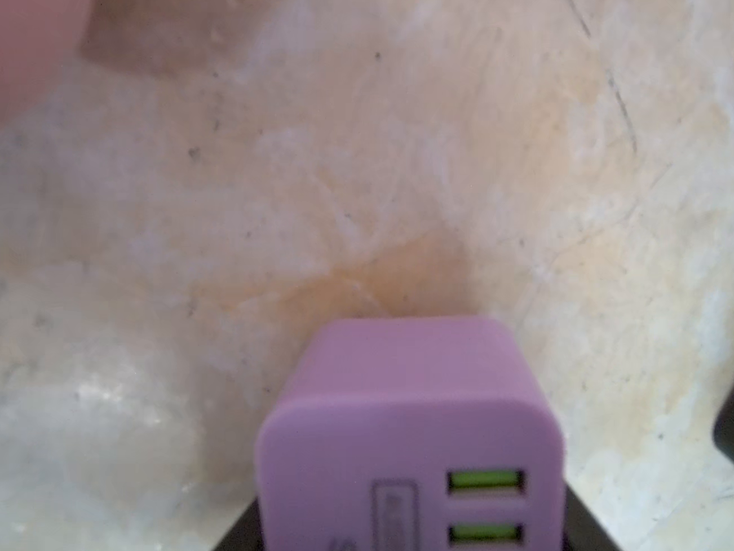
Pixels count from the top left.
Question: Shift needed to aim at the lilac power strip, excluding any forward motion?
1) left: 0 millimetres; down: 37 millimetres
2) left: 0 millimetres; up: 37 millimetres
Answer: 2

Question: What's the z-distance of the lilac power strip from the camera?
1) 112 millimetres
2) 59 millimetres
Answer: 2

